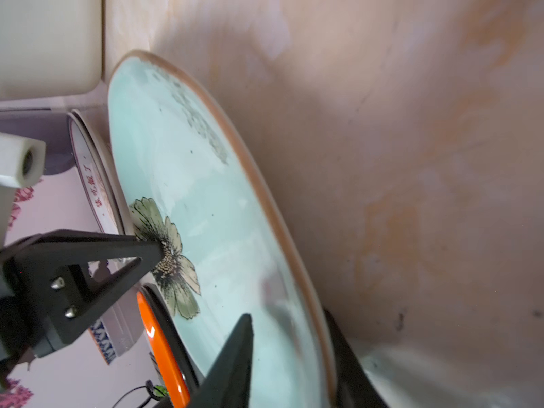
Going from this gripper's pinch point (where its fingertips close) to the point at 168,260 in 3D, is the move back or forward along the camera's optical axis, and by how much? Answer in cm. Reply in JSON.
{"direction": "forward", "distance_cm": 8.8}

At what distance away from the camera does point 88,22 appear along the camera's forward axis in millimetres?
166

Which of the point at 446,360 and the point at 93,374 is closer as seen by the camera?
the point at 446,360

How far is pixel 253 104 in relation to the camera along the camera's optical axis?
0.08 metres

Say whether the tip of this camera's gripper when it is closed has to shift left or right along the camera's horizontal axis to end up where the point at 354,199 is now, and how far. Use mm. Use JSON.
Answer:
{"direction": "right", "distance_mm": 20}

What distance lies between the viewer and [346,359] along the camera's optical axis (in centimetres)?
6.8

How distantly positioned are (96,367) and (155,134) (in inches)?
31.35

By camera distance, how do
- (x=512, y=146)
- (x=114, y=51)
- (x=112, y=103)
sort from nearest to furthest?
(x=512, y=146)
(x=112, y=103)
(x=114, y=51)

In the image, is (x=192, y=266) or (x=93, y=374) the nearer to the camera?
(x=192, y=266)

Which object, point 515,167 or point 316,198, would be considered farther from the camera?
point 316,198

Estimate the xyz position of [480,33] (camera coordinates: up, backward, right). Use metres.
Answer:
(0.029, -0.038, 0.038)

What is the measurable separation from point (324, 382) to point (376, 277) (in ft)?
0.10

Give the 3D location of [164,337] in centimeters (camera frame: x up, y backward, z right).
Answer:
(-11.2, -21.8, -9.6)

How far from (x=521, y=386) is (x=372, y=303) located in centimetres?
3.5

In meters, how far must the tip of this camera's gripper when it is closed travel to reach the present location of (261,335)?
0.02

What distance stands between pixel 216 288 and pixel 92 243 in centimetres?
10.4

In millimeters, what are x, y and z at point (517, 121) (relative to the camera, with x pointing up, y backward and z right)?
(14, -38, 44)

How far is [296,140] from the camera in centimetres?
7.5

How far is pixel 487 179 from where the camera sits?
4.3cm

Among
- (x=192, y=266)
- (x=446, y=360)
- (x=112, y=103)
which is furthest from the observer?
(x=192, y=266)

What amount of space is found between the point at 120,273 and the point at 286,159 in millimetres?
180

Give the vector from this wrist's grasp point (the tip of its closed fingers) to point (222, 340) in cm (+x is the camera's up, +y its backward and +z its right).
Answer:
(-3.5, -5.6, -3.6)

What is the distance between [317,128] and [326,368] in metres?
0.07

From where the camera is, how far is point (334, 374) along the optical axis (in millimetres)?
67

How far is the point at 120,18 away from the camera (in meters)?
0.15

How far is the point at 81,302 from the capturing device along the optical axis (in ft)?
0.58

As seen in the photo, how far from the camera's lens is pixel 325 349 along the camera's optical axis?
6.8cm
